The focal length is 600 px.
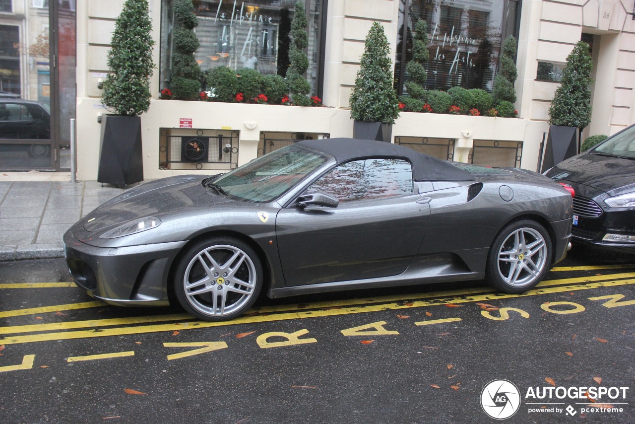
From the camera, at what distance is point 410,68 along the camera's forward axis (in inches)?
487

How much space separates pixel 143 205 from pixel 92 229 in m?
0.45

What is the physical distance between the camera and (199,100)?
1091 cm

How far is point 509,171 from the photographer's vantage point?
6.21 metres

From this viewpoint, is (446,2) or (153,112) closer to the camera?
(153,112)

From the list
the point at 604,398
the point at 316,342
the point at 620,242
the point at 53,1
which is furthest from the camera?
the point at 53,1

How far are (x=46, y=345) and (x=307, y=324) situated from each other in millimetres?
1860

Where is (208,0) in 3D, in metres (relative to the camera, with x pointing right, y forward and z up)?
(-2.05, 11.23, 3.97)

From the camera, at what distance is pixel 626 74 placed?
14195mm

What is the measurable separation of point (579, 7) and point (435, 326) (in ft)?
36.5

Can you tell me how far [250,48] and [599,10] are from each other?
7946 mm

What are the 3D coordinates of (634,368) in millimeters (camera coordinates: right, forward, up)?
(2145, 4047, -1058)

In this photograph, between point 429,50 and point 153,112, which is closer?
point 153,112

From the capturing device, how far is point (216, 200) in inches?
190

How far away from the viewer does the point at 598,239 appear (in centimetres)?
648

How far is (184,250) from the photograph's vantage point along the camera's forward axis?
14.4ft

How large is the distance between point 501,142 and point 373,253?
9069mm

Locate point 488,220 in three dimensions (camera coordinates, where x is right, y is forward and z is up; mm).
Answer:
(1509, 5285, -77)

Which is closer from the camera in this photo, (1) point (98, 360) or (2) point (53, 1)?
(1) point (98, 360)

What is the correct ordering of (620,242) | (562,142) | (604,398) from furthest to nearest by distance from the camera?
(562,142) → (620,242) → (604,398)

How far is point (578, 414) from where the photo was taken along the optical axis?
3461 mm

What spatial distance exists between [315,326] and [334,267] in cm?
50

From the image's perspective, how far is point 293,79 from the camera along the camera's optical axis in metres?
11.4
